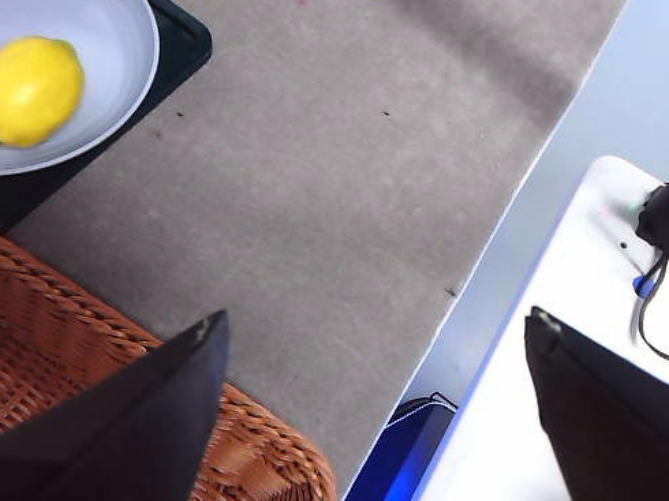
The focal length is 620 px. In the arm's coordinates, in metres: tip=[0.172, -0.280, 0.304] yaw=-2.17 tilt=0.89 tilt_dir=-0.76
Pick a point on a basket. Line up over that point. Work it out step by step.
Basket: pixel (23, 340)
Where the gripper would land: (297, 469)
Error right in the picture ≈ -0.167 m
Error up in the picture ≈ 0.076 m
Picture right, in the arm's axes = (cos(yaw), sin(yaw)) = (cos(-2.17), sin(-2.17)) = (-0.564, -0.826)
Picture up, in the arm's axes = (-sin(yaw), cos(yaw)) = (0.826, -0.564)
Move = error right * picture right + error up * picture up = -0.167 * (-0.564, -0.826) + 0.076 * (0.826, -0.564) = (0.157, 0.095) m
Goal = tip + move = (0.172, -0.280) + (0.157, 0.095) = (0.329, -0.185) m
Distance to move = sqrt(0.157^2 + 0.095^2) = 0.184 m
Already lined up (within 0.02 m)? 0.184 >= 0.02, so no
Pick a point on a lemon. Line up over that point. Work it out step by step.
Lemon: pixel (27, 88)
Where the gripper would land: (297, 469)
Error right in the picture ≈ -0.193 m
Error up in the picture ≈ 0.235 m
Picture right, in the arm's axes = (cos(yaw), sin(yaw)) = (cos(-2.17), sin(-2.17)) = (-0.564, -0.826)
Picture up, in the arm's axes = (-sin(yaw), cos(yaw)) = (0.826, -0.564)
Move = error right * picture right + error up * picture up = -0.193 * (-0.564, -0.826) + 0.235 * (0.826, -0.564) = (0.303, 0.027) m
Goal = tip + move = (0.172, -0.280) + (0.303, 0.027) = (0.475, -0.253) m
Distance to move = sqrt(0.303^2 + 0.027^2) = 0.304 m
Already lined up (within 0.02 m)? 0.304 >= 0.02, so no
